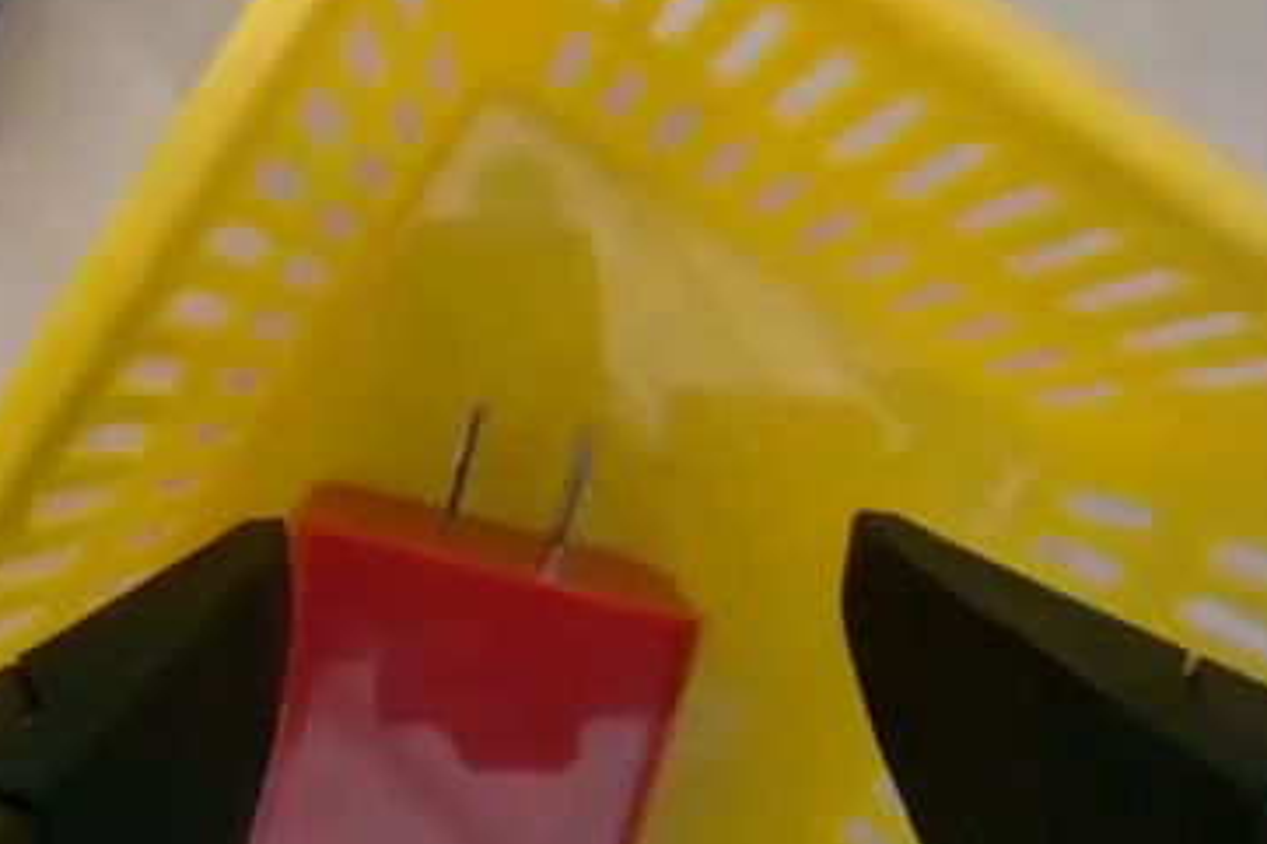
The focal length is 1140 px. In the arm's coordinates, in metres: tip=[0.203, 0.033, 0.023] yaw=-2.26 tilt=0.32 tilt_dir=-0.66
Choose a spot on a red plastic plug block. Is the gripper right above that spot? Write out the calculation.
Red plastic plug block: at (491, 660)
Spot straight below the gripper: (569, 531)
Offset right in the image ≈ -0.009 m
Offset up in the image ≈ -0.011 m
Image right, in the arm's axes = (cos(yaw), sin(yaw)) = (cos(-2.26), sin(-2.26)) = (-0.636, -0.772)
Image up, in the arm's axes = (-sin(yaw), cos(yaw)) = (0.772, -0.636)
Move = offset right · image right + offset up · image up = -0.009 · (-0.636, -0.772) + (-0.011) · (0.772, -0.636) = (-0.003, 0.014) m
Target = tip + move = (0.203, 0.033) + (-0.003, 0.014) = (0.200, 0.047) m
Distance to move = √((-0.003)² + 0.014²) = 0.014 m
Lined up (within 0.02 m)? 0.014 < 0.02, so yes
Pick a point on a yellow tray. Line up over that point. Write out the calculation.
Yellow tray: at (624, 166)
Spot straight below the gripper: (569, 531)
Offset right in the image ≈ 0.008 m
Offset up in the image ≈ 0.043 m
Image right, in the arm's axes = (cos(yaw), sin(yaw)) = (cos(-2.26), sin(-2.26)) = (-0.636, -0.772)
Image up, in the arm's axes = (-sin(yaw), cos(yaw)) = (0.772, -0.636)
Move = offset right · image right + offset up · image up = 0.008 · (-0.636, -0.772) + 0.043 · (0.772, -0.636) = (0.028, -0.034) m
Target = tip + move = (0.203, 0.033) + (0.028, -0.034) = (0.231, -0.001) m
Distance to move = √(0.028² + (-0.034)²) = 0.044 m
Lined up to begin with (within 0.02 m)? 0.044 ≥ 0.02, so no
